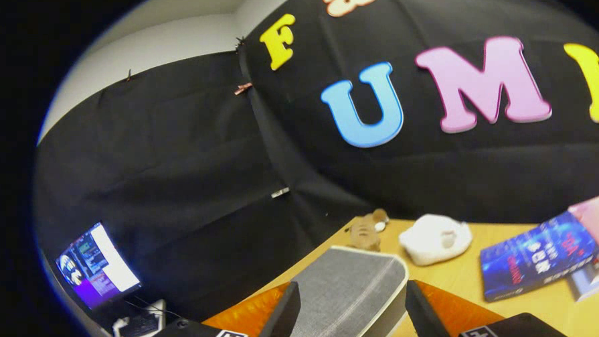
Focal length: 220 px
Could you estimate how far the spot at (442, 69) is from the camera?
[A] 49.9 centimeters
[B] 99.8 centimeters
[A] 49.9 centimeters

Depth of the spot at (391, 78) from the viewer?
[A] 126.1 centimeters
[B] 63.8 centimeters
[B] 63.8 centimeters

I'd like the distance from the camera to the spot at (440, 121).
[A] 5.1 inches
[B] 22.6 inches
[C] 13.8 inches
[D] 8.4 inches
[B] 22.6 inches

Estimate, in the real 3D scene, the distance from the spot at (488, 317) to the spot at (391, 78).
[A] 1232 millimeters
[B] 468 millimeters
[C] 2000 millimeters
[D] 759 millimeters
[D] 759 millimeters

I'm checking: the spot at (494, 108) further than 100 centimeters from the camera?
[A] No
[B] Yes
[A] No

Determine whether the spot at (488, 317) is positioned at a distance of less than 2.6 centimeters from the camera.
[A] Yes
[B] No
[B] No

